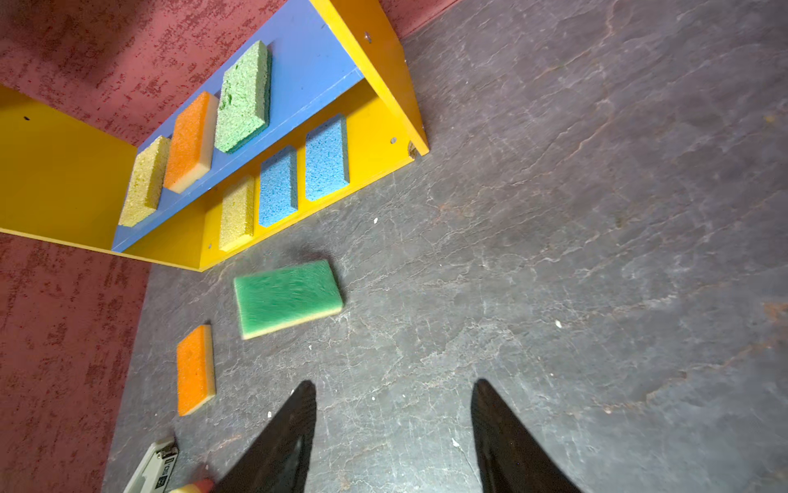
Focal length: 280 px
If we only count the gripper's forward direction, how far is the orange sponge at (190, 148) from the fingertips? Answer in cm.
28.8cm
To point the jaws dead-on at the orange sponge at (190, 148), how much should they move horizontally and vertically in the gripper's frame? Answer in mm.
248mm left, 32mm up
